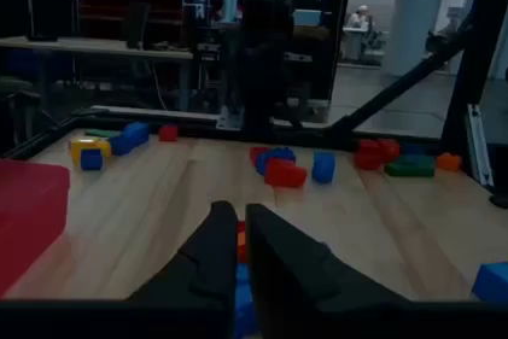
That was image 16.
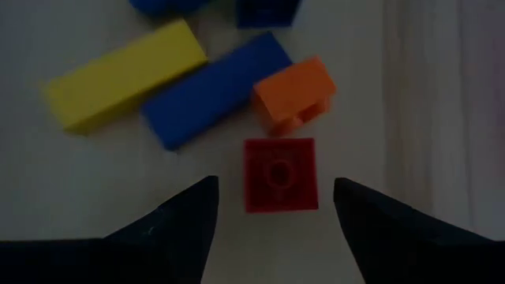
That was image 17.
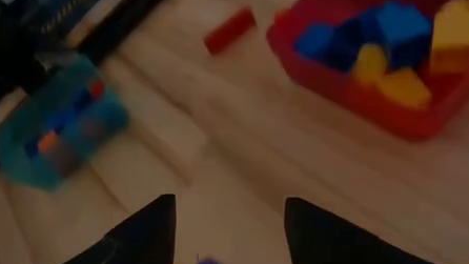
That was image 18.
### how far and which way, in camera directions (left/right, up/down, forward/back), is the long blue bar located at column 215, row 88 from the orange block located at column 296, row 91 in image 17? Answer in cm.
3.7 cm to the left, 0.4 cm up and 1.4 cm forward

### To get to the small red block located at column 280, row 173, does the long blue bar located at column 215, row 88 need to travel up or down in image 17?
Down

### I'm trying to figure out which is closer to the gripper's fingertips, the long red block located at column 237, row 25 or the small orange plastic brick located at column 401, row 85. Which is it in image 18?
The small orange plastic brick

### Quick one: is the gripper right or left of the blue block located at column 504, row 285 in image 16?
Left

